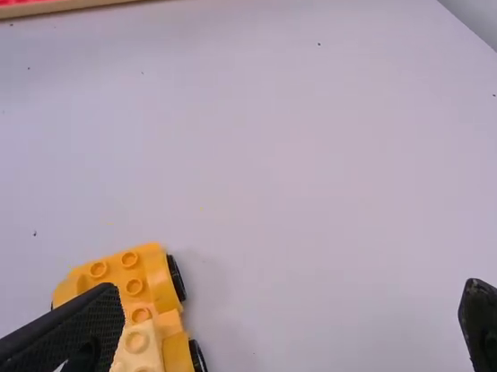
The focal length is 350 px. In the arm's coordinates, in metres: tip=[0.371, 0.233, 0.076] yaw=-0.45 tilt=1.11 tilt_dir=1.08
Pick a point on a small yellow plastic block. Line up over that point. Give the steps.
Small yellow plastic block: pixel (137, 364)
Going straight down, the gripper lands at: (272, 367)
Error right in the image ≈ -0.059 m
Error up in the image ≈ -0.005 m
Image right, in the arm's axes = (cos(yaw), sin(yaw)) = (cos(-0.45), sin(-0.45)) = (0.900, -0.435)
Image up, in the arm's axes = (-sin(yaw), cos(yaw)) = (0.435, 0.900)
Move = error right × image right + error up × image up = -0.059 × (0.900, -0.435) + (-0.005) × (0.435, 0.900) = (-0.055, 0.021) m
Target = tip + move = (0.371, 0.233) + (-0.055, 0.021) = (0.316, 0.254) m
Length of the move = √((-0.055)² + 0.021²) = 0.059 m
Already lined up (within 0.02 m)? 0.059 ≥ 0.02, so no
